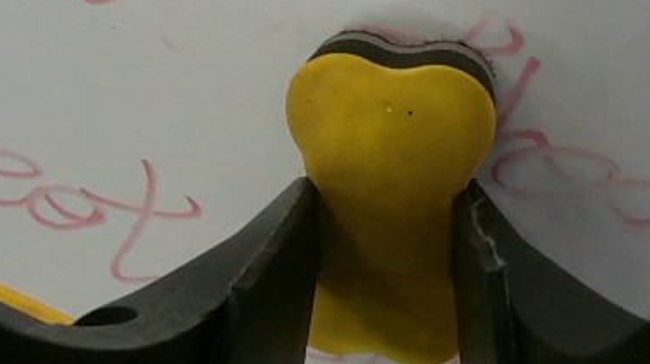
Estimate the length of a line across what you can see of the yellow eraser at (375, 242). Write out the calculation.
True size ≈ 6.9 cm
Edge pixels: (363, 352), (399, 42)
Size in the image = √((399 − 363)² + (352 − 42)²) = 312 px
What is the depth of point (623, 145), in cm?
15.2
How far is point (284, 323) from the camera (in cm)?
11.1
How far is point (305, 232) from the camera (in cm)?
12.9
